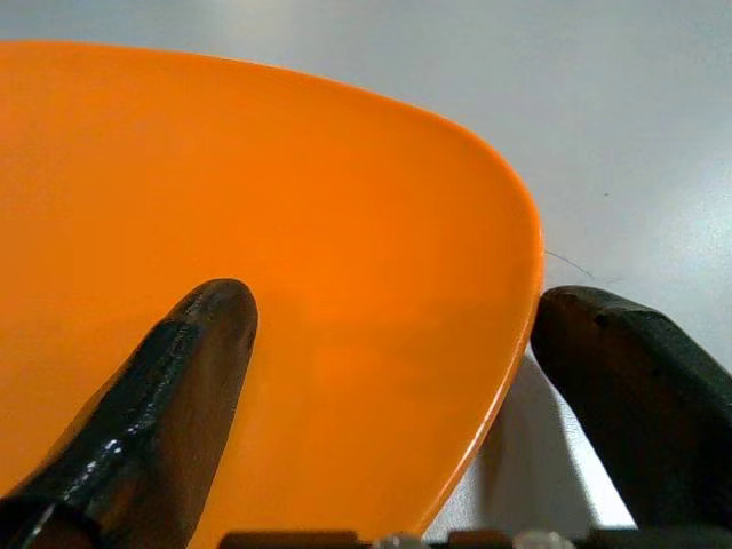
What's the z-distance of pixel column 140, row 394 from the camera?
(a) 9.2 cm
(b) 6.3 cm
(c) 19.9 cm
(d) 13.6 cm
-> (b) 6.3 cm
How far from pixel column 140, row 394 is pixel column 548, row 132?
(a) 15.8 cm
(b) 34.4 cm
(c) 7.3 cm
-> (a) 15.8 cm
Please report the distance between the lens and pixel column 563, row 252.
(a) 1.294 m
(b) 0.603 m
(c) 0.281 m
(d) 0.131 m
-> (d) 0.131 m
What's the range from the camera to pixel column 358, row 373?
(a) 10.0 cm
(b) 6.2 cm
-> (a) 10.0 cm
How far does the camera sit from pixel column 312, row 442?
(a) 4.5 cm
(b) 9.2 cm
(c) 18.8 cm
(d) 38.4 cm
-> (b) 9.2 cm
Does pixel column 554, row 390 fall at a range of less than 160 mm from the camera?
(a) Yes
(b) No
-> (a) Yes
